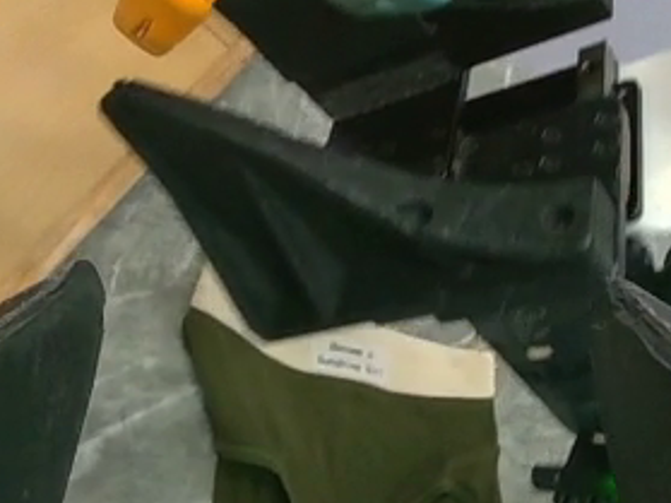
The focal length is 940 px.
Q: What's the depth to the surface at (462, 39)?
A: 0.267 meters
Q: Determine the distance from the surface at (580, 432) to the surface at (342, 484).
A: 0.329 meters
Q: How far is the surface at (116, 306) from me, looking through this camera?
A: 0.603 meters
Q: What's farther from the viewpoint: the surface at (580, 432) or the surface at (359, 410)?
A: the surface at (359, 410)
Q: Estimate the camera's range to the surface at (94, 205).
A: 0.561 meters
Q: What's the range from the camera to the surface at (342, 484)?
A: 0.631 meters
